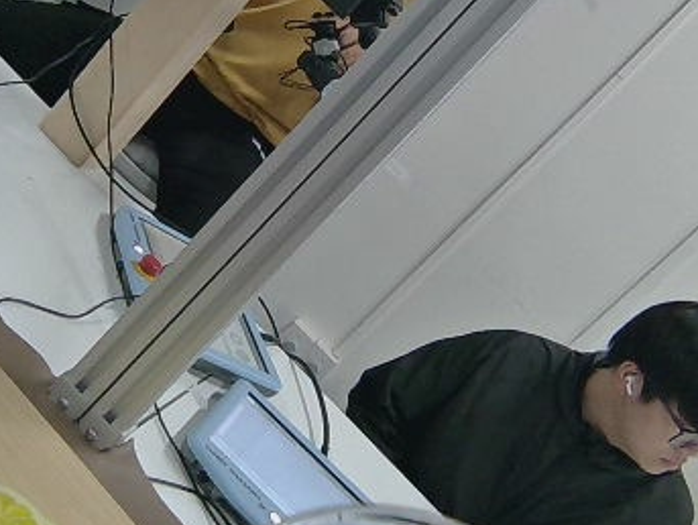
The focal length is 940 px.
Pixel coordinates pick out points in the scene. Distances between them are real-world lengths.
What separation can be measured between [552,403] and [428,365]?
8.46 inches

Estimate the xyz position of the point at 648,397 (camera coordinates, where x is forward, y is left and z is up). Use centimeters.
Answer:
(142.4, -43.5, -19.6)

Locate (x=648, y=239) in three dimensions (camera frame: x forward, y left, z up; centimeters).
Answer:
(250.0, -77.1, 6.3)

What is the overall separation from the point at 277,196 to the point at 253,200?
0.060 ft

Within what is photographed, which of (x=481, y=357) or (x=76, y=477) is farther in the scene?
(x=481, y=357)

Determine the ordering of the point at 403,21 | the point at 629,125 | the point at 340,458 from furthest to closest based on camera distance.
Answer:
1. the point at 629,125
2. the point at 340,458
3. the point at 403,21

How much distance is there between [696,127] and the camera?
7.983 ft

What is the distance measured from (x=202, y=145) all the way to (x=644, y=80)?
1283 mm

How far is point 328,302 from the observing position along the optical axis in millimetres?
2675

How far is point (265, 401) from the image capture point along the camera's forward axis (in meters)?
1.177

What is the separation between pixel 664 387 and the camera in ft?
4.600

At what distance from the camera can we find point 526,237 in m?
2.550

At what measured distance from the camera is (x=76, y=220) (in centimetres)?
123.6

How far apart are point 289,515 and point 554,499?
62.6 centimetres

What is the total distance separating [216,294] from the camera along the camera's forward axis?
67.3 centimetres

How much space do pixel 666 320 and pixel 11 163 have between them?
96.8cm

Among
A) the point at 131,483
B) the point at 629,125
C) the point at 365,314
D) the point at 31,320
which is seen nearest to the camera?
the point at 131,483

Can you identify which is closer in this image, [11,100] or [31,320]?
[31,320]

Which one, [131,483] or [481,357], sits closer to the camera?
[131,483]

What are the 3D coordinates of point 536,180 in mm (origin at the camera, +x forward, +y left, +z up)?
(2519, -492, 219)

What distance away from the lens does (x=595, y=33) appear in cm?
243.4

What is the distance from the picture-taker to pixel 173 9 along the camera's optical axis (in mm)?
1311

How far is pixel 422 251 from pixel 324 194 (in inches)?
77.56
